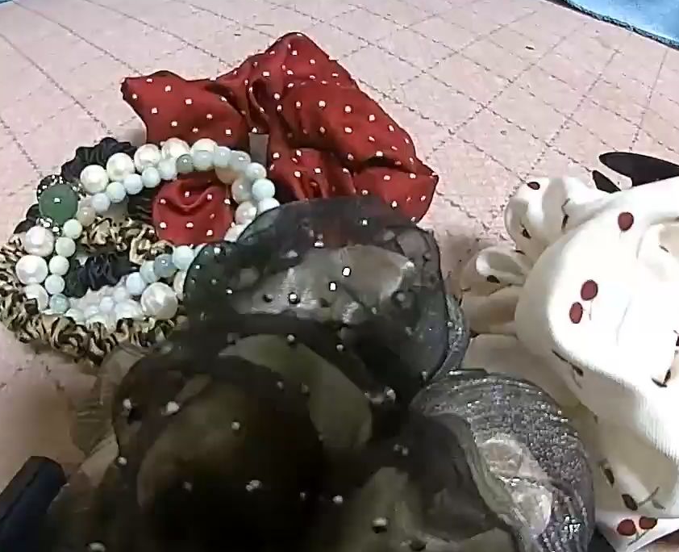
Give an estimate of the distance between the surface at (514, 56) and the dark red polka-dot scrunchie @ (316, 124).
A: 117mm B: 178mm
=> B
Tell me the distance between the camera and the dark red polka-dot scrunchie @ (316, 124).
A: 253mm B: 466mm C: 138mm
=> C
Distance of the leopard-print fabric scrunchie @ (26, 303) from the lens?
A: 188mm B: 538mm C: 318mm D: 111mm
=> D
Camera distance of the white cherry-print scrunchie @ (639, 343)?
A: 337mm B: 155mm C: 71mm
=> C
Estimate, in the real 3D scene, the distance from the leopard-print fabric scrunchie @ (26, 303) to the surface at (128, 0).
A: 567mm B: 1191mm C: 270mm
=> C
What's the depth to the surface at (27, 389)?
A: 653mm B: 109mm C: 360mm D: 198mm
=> B
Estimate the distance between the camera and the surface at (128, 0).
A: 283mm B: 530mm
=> A
